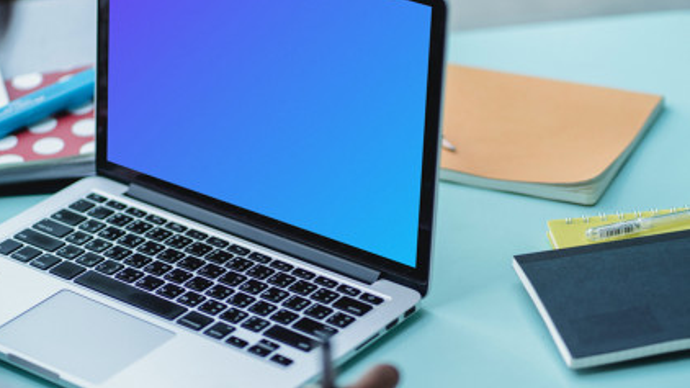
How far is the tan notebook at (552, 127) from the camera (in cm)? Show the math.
Edges: (445, 86), (656, 119)
True size ≈ 16.4 cm
Size in pixels = √((656 - 445)² + (119 - 86)²) = 214 px
Focal length ≈ 2220 px
Depth = focal length × true size / size in pixels = 2220 × 16.4 / 214 = 170.1 cm
